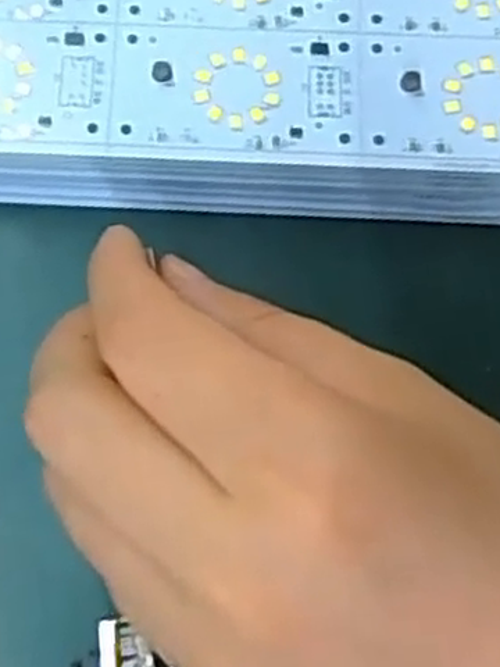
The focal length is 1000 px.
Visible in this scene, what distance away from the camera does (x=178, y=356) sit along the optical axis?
0.168 metres

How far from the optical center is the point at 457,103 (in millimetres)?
240

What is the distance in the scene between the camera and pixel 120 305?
178mm

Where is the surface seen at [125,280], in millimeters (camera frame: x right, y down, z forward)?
(-23, -10, 186)

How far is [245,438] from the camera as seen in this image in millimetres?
160

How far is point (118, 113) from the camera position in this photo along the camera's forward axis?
0.767ft

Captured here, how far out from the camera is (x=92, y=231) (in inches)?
10.26

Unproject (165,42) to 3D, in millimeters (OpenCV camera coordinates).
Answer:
(-21, -72, 238)

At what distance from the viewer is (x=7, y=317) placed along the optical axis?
0.258 metres

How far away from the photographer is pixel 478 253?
264mm

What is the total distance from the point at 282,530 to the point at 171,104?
11.7 cm

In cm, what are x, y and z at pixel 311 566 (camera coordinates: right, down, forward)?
(0.9, 3.4, 15.7)

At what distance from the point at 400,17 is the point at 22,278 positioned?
0.118 m

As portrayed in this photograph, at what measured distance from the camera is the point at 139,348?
0.171m
